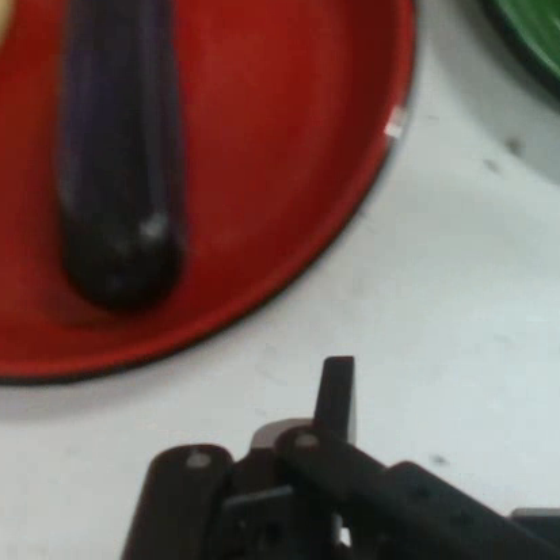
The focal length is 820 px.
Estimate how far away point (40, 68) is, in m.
0.318
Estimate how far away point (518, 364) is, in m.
0.292
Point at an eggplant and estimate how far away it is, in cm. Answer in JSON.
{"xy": [120, 120], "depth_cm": 27.3}
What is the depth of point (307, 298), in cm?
29.7
